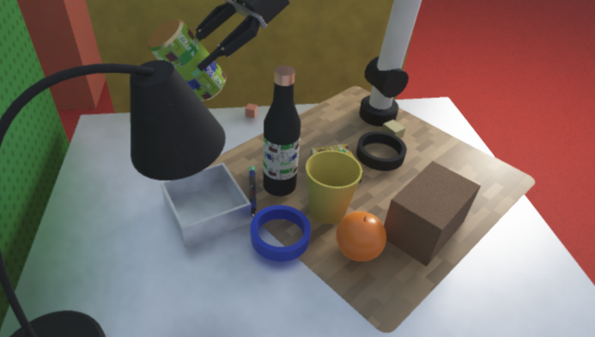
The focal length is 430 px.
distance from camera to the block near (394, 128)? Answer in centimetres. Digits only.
88.7
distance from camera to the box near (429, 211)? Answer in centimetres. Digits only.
63.3
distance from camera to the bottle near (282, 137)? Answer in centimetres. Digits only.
66.9
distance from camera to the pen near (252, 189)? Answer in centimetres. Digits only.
74.9
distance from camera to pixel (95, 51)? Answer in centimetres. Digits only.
209.4
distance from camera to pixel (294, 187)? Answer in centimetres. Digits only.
76.3
